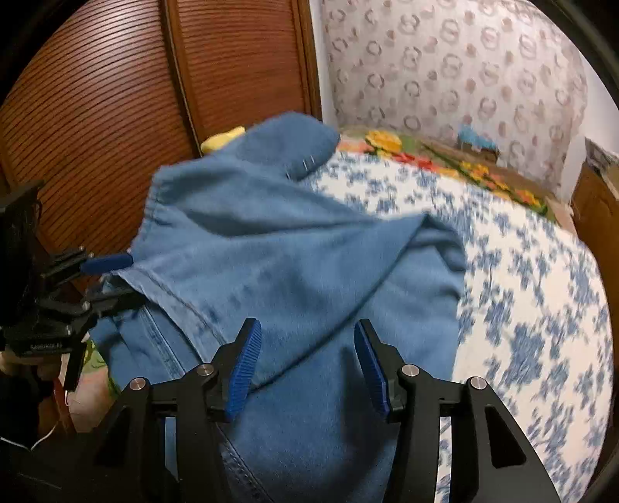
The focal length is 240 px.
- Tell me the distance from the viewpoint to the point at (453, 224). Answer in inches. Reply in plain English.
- The estimated depth of the point at (453, 224) from the camera is 10.3 in.
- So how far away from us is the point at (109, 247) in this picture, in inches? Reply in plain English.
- In camera coordinates, the point at (109, 247) has a depth of 24.0 in.
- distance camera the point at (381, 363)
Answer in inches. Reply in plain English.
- The picture puts the point at (381, 363) at a depth of 3.3 in.
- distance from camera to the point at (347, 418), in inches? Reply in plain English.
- The point at (347, 418) is at a depth of 4.5 in.
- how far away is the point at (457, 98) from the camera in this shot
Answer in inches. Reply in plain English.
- The distance between the camera and the point at (457, 98) comes out to 46.3 in.
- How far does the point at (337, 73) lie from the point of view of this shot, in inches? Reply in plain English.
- In this image, the depth of the point at (337, 73) is roughly 61.6 in.
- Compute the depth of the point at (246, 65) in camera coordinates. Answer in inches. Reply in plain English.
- Measured from the camera, the point at (246, 65) is 27.3 in away.
